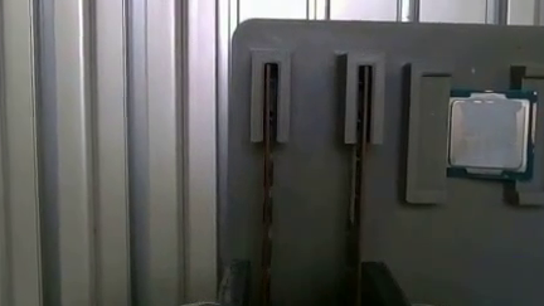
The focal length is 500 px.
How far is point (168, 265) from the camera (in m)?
0.222
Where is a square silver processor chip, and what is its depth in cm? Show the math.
Position in the image: (490, 122)
Edge pixels: (490, 92), (490, 176)
Size in pixels = 176 - 92 = 84 px
Real size ≈ 3.5 cm
Depth = focal length · real size / size in pixels = 500 · 3.5 / 84 = 20.8 cm
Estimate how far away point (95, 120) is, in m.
0.216
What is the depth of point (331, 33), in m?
0.208
